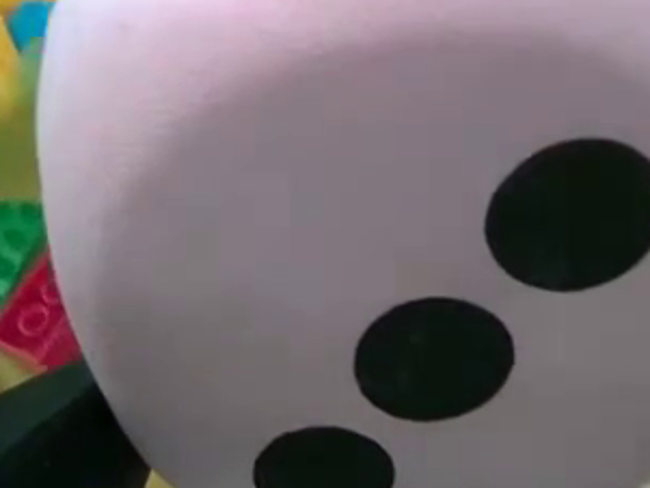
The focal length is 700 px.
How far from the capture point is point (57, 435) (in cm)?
7.6

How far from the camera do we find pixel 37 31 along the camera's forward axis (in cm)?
37.4

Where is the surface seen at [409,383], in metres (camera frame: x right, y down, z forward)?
(0.009, 0.014, 0.073)

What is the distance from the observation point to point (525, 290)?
0.221 feet

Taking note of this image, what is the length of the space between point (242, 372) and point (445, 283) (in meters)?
0.02

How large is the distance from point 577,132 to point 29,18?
38.0cm

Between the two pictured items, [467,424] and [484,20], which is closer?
[484,20]

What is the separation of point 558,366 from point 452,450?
16 millimetres

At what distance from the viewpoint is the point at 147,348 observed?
7.2 centimetres

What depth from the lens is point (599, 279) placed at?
0.07 metres

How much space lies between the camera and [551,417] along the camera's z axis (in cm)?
7.6

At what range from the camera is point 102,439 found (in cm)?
8.5

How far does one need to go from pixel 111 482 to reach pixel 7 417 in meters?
0.02

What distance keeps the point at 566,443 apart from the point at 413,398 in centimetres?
1.9

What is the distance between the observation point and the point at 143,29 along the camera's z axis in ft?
0.20

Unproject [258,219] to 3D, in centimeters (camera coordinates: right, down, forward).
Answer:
(-0.6, -0.2, 6.4)

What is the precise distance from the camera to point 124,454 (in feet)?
0.30

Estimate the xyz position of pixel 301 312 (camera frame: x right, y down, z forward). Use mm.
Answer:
(-2, 7, 68)

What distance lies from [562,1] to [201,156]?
33mm
